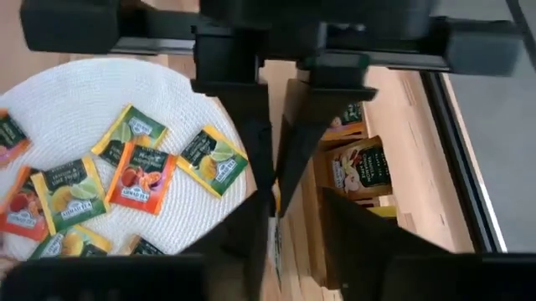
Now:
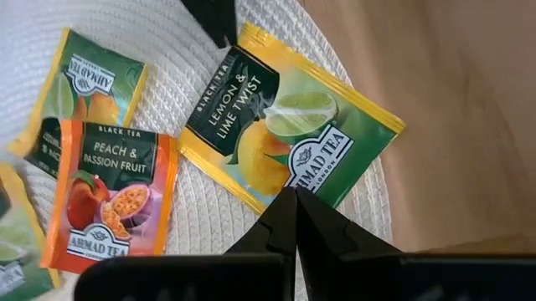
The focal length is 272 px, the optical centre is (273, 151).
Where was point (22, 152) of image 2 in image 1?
[97, 152]
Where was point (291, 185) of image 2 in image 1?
[217, 176]
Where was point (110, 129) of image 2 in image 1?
[147, 149]
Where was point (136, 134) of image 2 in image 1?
[158, 152]
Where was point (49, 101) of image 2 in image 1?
[117, 133]
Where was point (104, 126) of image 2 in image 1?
[144, 147]
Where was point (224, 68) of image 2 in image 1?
[198, 136]
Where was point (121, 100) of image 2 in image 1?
[153, 139]
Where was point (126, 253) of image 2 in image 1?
[148, 197]
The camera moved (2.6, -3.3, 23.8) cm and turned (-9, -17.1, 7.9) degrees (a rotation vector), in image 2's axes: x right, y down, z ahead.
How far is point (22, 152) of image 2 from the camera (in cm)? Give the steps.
Match in image 1: (97, 152)
Lens distortion: small
Without the rotation = (97, 152) rotated by (9, 17.1, -7.9) degrees = (194, 128)
Shift in x = 194 - 22 = 172 px
Pixels from centre = 194 - 273 = -79 px
Depth = (focal length · move right - pixels from centre · move ahead) / shift = (272 · 2.6 - (-79) · 23.8) / 172 = (707.2 - (-1880.2)) / 172 = 2587.4 / 172 = 15.0 cm
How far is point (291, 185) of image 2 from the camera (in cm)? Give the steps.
Match in image 1: (217, 176)
Lens distortion: small
Without the rotation = (217, 176) rotated by (9, 17.1, -7.9) degrees = (300, 135)
Shift in y = 135 - 185 = -50 px
Pixels from centre = 135 - 151 = -16 px
Depth = (focal length · move down - pixels from centre · move ahead) / shift = (272 · (-3.3) - (-16) · 23.8) / (-50) = (-897.6 - (-380.8)) / (-50) = -516.8 / (-50) = 10.3 cm
